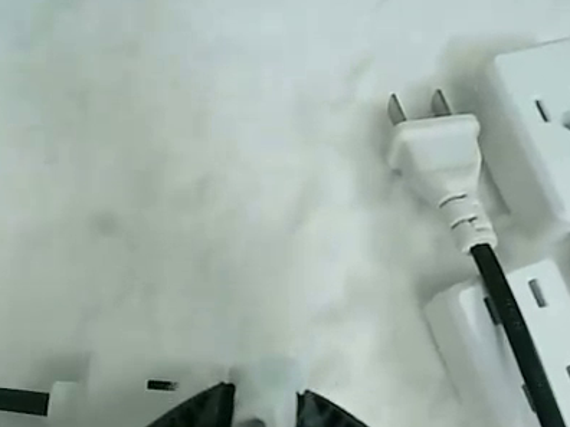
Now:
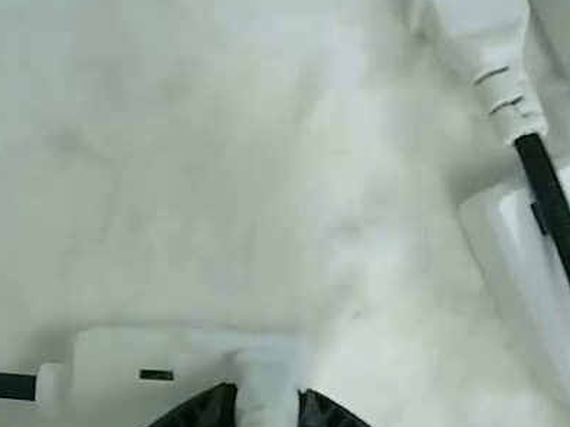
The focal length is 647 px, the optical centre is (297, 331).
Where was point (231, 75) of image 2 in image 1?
[245, 187]
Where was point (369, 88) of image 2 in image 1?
[354, 208]
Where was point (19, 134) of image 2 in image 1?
[63, 214]
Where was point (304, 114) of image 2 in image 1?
[301, 222]
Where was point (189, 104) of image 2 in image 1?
[209, 205]
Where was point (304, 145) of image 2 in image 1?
[300, 246]
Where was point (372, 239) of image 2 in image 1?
[352, 326]
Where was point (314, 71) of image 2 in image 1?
[312, 190]
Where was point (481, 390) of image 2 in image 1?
out of view
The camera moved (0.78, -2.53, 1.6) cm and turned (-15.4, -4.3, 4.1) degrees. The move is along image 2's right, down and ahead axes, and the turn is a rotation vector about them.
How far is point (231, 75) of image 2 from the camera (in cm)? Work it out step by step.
Match in image 1: (245, 187)
Lens distortion: small
With the camera's turn undone = (245, 187) rotated by (15.4, 4.3, -4.1) degrees = (273, -8)
Shift in y = -8 − 75 = -83 px
Pixels from centre = -8 − 331 = -339 px
Depth = (focal length × move down − pixels from centre × move ahead) ÷ shift = (647 × (-2.53) − (-339) × 1.6) ÷ (-83) = (-1636.91 − (-542.4)) ÷ (-83) = -1094.51 ÷ (-83) = 13.2 cm
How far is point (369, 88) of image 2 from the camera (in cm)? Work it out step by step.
Match in image 1: (354, 208)
Lens distortion: small
With the camera's turn undone = (354, 208) rotated by (15.4, 4.3, -4.1) degrees = (395, 5)
Shift in y = 5 − 88 = -83 px
Pixels from centre = 5 − 331 = -326 px
Depth = (focal length × move down − pixels from centre × move ahead) ÷ shift = (647 × (-2.53) − (-326) × 1.6) ÷ (-83) = (-1636.91 − (-521.6)) ÷ (-83) = -1115.31 ÷ (-83) = 13.4 cm
